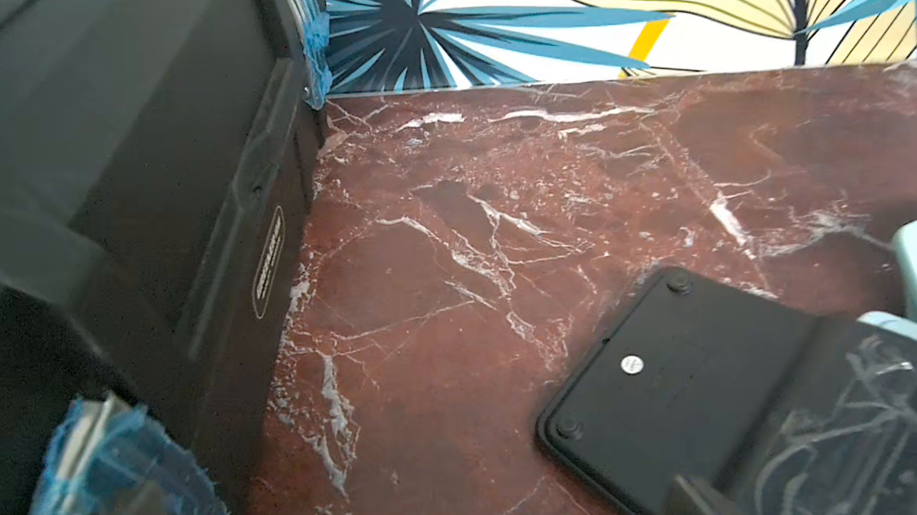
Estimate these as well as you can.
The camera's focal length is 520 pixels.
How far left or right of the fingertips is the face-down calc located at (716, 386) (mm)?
Probably 130 mm to the right.
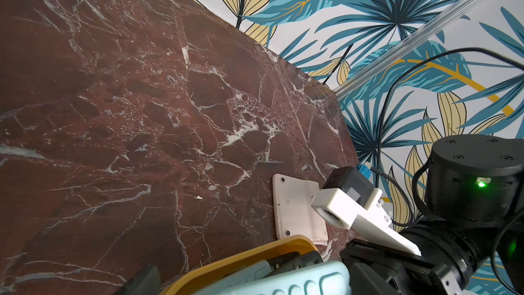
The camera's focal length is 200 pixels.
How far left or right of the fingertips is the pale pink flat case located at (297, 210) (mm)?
Probably 81 mm to the right.
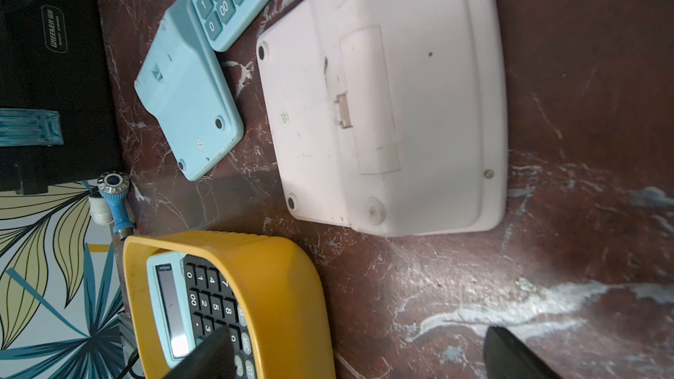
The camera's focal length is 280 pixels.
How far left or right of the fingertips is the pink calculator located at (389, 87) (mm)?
Probably 12 mm to the right.
